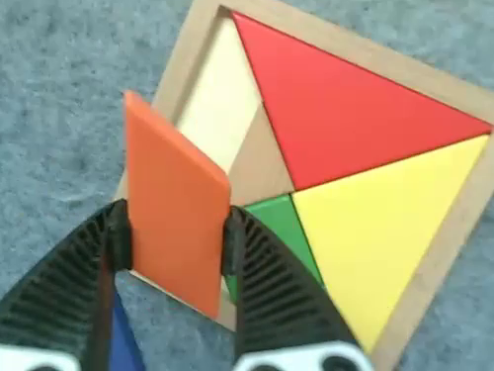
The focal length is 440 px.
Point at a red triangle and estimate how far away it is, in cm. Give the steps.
Position in the image: (345, 121)
Edge pixels: (312, 185), (363, 68)
Size in the image = √((363 - 312)² + (185 - 68)²) = 128 px
True size ≈ 4.5 cm
Depth = focal length · true size / size in the image = 440 · 4.5 / 128 = 15.5 cm
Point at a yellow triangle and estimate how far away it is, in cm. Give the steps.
Position in the image: (371, 222)
Edge pixels: (321, 185), (427, 243)
Size in the image = √((427 - 321)² + (243 - 185)²) = 121 px
True size ≈ 4.0 cm
Depth = focal length · true size / size in the image = 440 · 4.0 / 121 = 14.5 cm
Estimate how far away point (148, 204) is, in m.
0.115
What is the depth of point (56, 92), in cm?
19.3
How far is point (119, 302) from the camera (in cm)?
19.3
